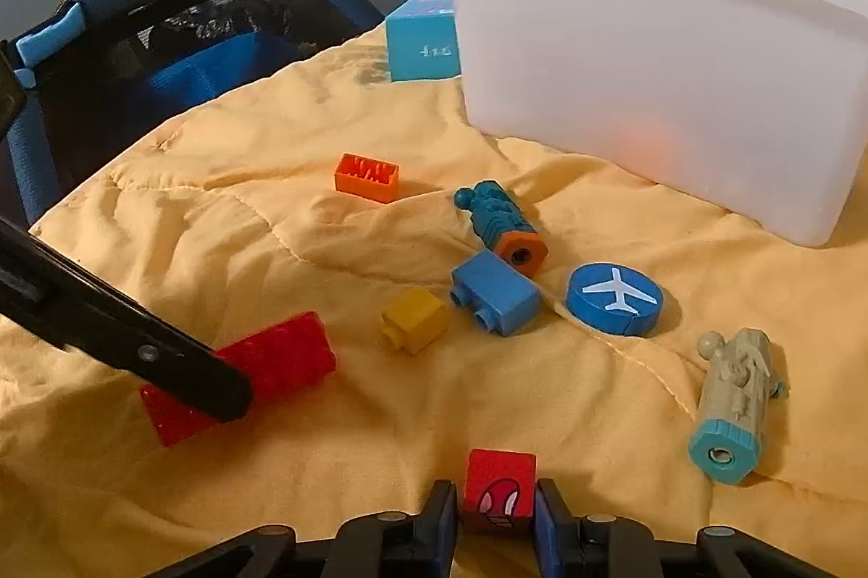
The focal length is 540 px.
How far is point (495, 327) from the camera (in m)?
0.201
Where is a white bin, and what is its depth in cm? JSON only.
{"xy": [672, 79], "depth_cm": 22.0}
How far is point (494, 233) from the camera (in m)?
0.225
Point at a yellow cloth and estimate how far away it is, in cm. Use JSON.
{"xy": [824, 289], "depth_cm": 21.3}
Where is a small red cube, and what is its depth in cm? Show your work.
Pixel: (500, 488)
Endpoints: (495, 524), (502, 450)
Size in the image = √((502 − 495)² + (524 − 450)²) = 74 px
Real size ≈ 2.1 cm
Distance = focal length × real size / size in the image = 540 × 2.1 / 74 = 15.3 cm
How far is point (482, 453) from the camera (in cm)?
15.1
